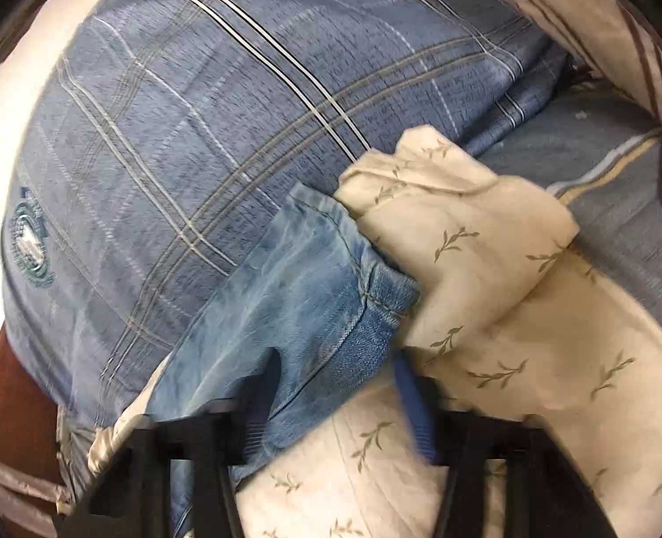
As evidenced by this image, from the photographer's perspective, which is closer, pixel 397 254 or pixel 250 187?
pixel 397 254

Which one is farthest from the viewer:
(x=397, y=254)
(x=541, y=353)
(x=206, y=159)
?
(x=206, y=159)

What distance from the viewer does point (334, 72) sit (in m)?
0.13

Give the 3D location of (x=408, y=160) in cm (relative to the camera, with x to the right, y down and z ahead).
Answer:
(4.1, -5.8, 13.1)

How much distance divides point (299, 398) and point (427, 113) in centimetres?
17.9

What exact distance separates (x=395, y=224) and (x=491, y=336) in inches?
2.51

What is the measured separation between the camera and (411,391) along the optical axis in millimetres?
81

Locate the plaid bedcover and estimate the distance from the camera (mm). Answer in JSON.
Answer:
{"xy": [198, 135], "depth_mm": 161}

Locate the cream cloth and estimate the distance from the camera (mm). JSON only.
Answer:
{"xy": [486, 267], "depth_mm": 87}

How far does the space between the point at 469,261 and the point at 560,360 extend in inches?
2.09

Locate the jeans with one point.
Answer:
(313, 289)

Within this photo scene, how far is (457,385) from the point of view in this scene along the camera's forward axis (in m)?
0.09

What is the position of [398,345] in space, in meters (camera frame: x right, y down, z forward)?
(0.026, 0.030, 0.100)

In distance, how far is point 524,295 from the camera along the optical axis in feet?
0.27

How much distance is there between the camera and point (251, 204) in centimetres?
19.5

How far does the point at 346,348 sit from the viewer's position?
0.351 feet

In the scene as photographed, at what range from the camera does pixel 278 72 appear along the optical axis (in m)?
0.14

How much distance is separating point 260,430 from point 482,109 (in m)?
0.22

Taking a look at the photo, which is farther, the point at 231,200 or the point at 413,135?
the point at 231,200

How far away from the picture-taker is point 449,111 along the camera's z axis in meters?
0.14
